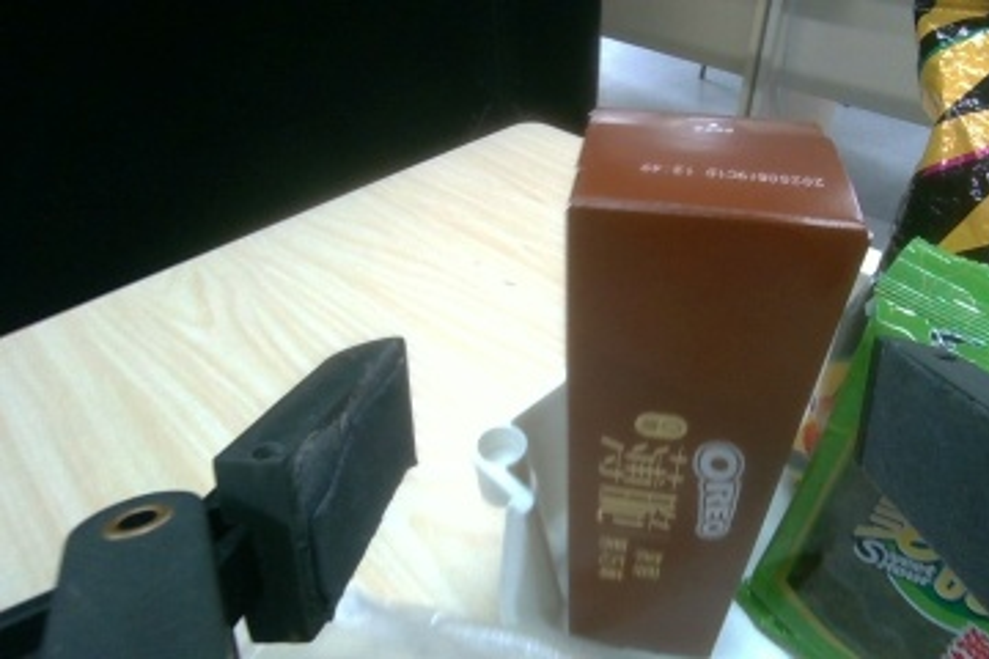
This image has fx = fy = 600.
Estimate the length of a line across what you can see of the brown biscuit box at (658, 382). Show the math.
Physical size ~ 5.1 cm
Edge pixels: (569, 377), (808, 392)
Size in pixels = sqrt((808 - 569)**2 + (392 - 377)**2) = 239 px
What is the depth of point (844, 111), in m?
2.282
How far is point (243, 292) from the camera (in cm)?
38.8
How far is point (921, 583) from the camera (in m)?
0.184
